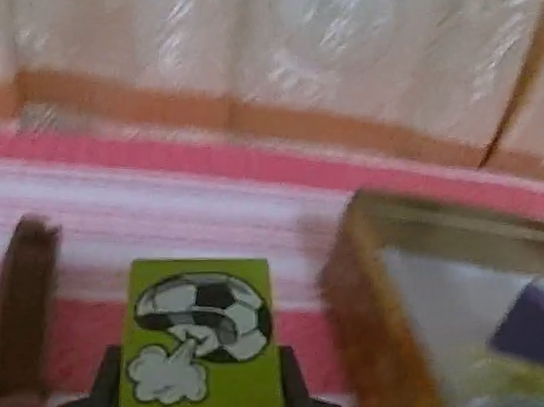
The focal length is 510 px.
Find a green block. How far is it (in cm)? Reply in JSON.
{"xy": [202, 343], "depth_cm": 10.1}
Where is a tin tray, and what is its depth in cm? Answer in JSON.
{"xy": [390, 321], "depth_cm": 18.3}
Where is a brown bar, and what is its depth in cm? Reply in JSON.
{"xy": [25, 309], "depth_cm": 19.8}
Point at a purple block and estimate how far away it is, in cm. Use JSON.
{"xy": [535, 325], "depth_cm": 21.2}
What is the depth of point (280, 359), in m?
0.109
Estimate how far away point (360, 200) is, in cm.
24.4
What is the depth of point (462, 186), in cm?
41.4
